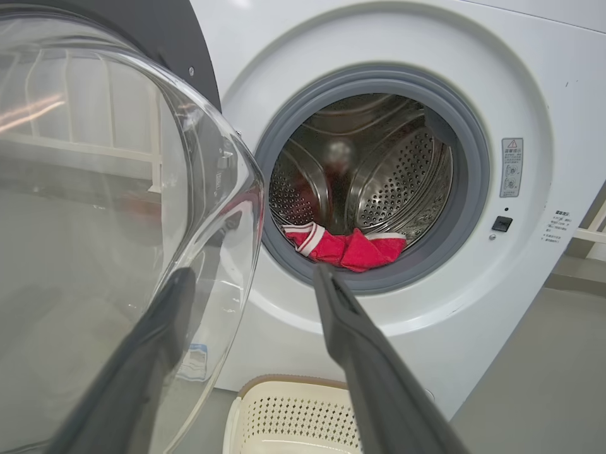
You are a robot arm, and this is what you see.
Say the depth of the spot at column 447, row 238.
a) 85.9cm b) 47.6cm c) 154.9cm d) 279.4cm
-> b)
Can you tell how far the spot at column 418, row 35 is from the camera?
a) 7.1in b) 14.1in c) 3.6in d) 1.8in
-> b)
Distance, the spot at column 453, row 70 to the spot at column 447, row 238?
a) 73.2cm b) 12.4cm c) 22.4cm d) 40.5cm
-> c)
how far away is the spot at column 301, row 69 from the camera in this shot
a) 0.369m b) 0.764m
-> a)
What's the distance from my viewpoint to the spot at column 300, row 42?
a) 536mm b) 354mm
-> b)
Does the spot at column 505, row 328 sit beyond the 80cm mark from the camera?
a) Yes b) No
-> b)
